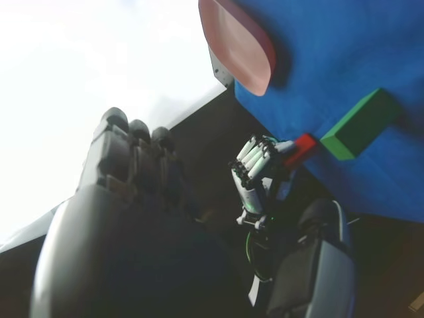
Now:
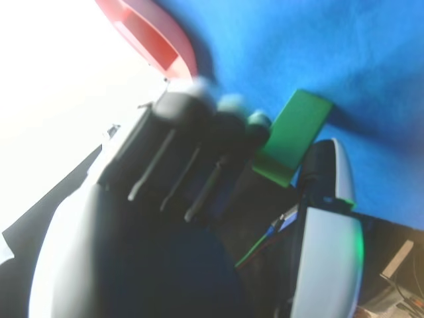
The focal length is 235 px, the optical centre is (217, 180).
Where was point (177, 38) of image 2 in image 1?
[265, 43]
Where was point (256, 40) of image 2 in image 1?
[339, 49]
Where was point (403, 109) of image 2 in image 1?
out of view
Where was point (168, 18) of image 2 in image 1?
[260, 27]
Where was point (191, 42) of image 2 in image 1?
[275, 48]
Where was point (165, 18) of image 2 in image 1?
[257, 27]
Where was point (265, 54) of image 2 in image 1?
[344, 61]
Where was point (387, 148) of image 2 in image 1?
out of view
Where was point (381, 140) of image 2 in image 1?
out of view
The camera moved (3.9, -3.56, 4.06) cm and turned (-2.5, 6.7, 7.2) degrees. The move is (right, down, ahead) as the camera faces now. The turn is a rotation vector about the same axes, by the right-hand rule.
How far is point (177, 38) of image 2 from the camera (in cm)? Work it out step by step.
Match in image 1: (265, 43)
Lens distortion: too large to triangulate
Estimated depth ≈ 19.3 cm
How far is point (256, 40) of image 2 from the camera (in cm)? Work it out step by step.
Match in image 1: (339, 49)
Lens distortion: too large to triangulate
Estimated depth ≈ 14.8 cm
